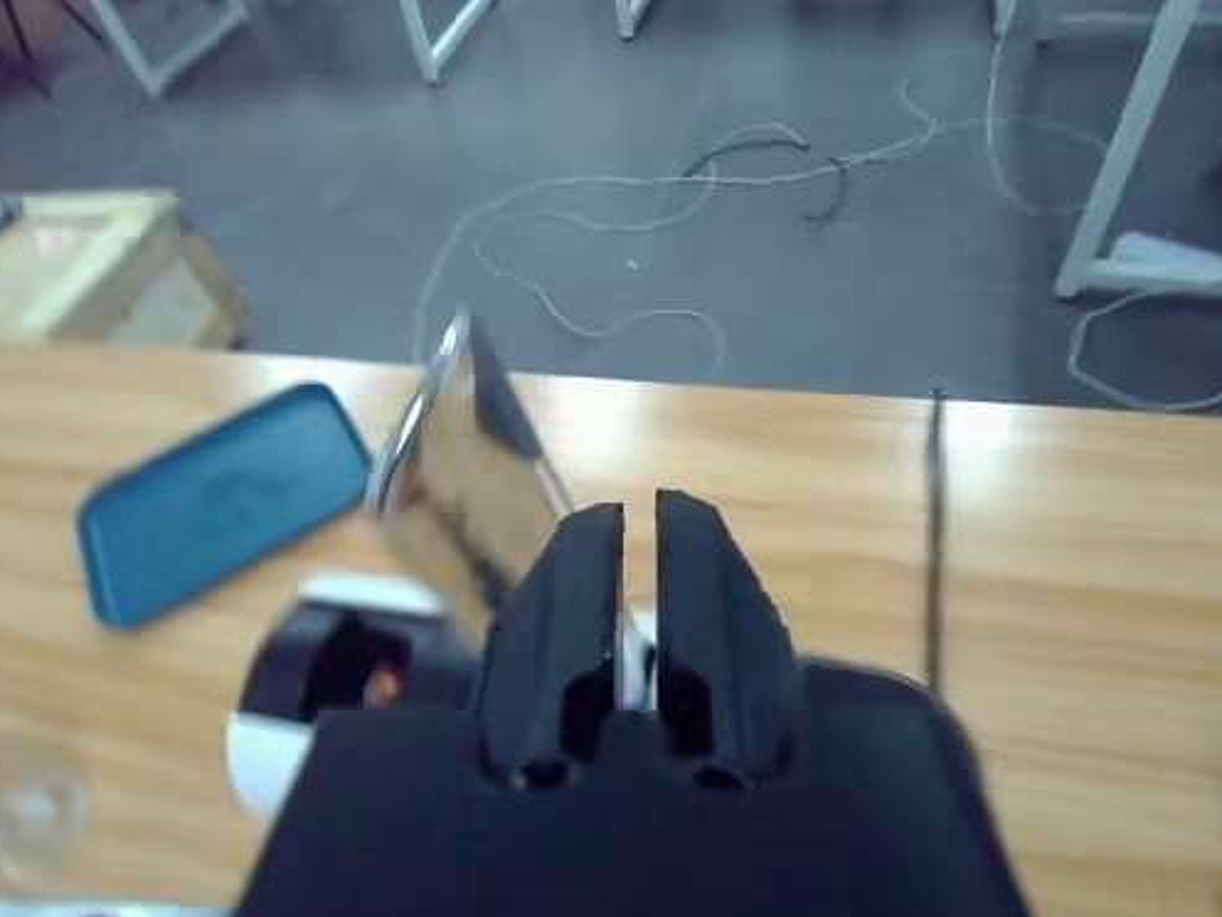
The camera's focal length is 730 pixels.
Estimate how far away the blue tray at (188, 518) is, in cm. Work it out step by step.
True size ≈ 24.1 cm
Opposite edges: (87, 573), (353, 427)
Size in pixels = √((353 − 87)² + (573 − 427)²) = 303 px
Distance = focal length × true size / size in pixels = 730 × 24.1 / 303 = 58.1 cm
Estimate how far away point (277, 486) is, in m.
0.62
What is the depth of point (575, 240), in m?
2.07
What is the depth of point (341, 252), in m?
2.22
